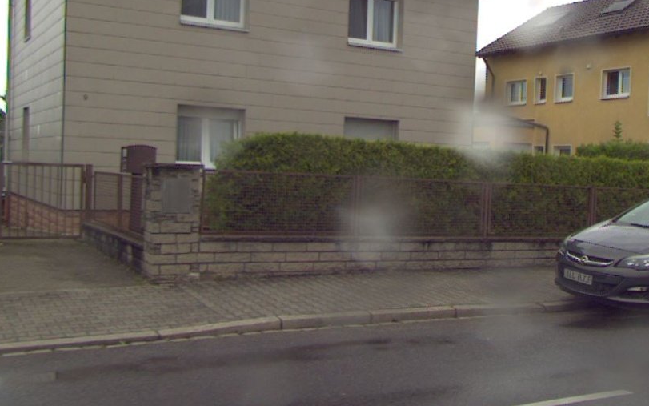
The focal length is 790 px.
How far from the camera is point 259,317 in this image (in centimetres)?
803

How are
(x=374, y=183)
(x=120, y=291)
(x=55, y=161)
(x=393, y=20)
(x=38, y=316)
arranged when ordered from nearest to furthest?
(x=38, y=316) → (x=120, y=291) → (x=374, y=183) → (x=55, y=161) → (x=393, y=20)

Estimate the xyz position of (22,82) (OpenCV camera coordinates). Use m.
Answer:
(-7.22, -2.80, 19.18)

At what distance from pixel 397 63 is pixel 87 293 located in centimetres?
1100

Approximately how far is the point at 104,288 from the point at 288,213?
2.99m

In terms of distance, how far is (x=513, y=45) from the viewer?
33.1 meters

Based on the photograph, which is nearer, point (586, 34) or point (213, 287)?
point (213, 287)

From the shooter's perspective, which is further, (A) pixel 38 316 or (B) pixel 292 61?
(B) pixel 292 61

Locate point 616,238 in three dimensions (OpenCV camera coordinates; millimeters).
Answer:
(3488, 401, 9255)

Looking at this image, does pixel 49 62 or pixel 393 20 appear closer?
pixel 49 62

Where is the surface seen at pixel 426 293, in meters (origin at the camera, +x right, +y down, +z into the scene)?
(1.26, 1.07, 9.67)

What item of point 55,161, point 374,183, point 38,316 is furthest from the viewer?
point 55,161

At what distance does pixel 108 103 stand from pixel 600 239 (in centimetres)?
971

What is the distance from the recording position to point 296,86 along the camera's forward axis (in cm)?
1701

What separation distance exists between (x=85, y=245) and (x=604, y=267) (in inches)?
310

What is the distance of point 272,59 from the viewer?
16.8m

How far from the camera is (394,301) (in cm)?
911

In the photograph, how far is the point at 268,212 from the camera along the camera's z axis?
440 inches

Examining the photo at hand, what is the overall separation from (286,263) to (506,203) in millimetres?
4447

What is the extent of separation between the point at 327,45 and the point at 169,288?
9260 mm

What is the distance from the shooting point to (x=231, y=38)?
640 inches

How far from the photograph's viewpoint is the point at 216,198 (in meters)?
10.9

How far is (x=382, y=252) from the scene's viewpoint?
11.3 m
